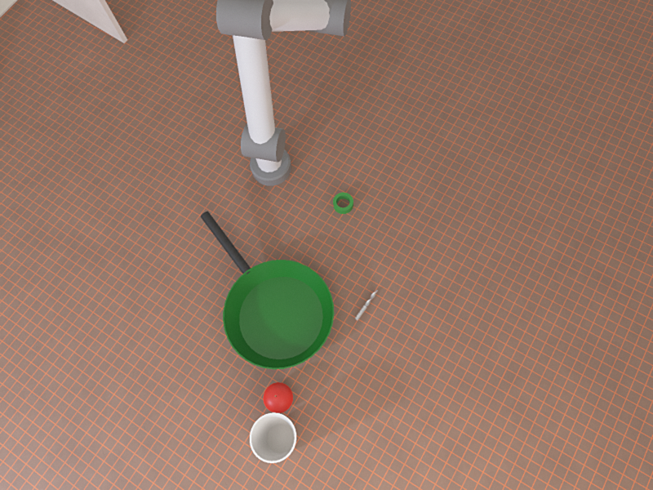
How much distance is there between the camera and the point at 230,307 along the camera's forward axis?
3.805 ft

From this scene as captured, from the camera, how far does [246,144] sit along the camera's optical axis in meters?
1.172

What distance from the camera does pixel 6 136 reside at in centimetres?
139.7

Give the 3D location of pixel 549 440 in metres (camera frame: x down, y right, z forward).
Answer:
(0.388, 0.444, 1.054)

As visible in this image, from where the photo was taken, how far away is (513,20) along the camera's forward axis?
4.700 feet

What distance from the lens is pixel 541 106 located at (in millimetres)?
1330

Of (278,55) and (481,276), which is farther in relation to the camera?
(278,55)

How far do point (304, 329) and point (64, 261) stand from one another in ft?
1.966

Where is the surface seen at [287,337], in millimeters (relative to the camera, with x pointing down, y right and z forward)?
(202, -84, 1156)

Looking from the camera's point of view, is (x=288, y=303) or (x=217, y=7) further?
(x=288, y=303)

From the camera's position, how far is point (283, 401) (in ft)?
3.483

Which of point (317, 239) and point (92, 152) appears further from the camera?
point (92, 152)

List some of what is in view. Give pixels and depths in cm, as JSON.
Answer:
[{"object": "pan", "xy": [274, 309], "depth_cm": 118.1}]

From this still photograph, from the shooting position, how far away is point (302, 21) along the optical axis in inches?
39.79

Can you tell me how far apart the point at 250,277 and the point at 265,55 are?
1.537 ft

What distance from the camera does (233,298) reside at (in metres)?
1.168

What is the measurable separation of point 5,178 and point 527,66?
4.501 feet

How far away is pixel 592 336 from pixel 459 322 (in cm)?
27.7
